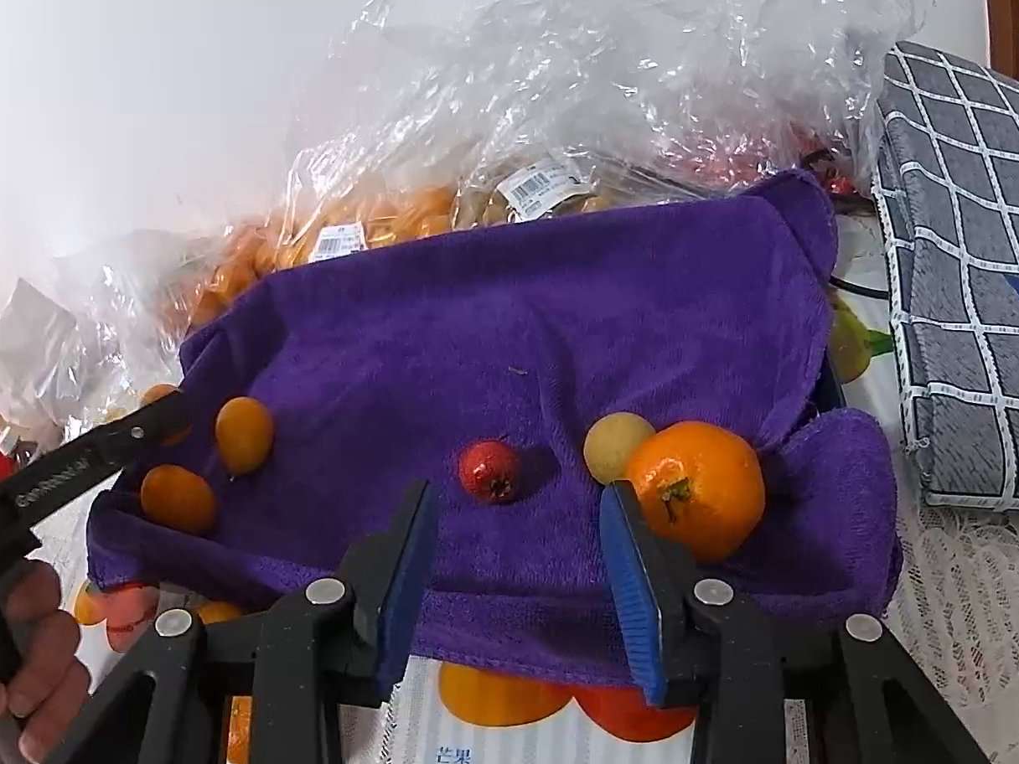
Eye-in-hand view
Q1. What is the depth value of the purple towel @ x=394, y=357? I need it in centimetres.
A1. Approximately 27.5 cm.

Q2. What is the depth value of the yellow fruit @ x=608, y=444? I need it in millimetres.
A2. Approximately 166 mm.

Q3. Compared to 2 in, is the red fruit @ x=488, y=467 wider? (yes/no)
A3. No.

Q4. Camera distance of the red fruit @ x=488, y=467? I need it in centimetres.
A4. Approximately 17.7 cm.

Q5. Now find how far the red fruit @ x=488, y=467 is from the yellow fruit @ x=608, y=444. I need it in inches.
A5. Approximately 1.7 in.

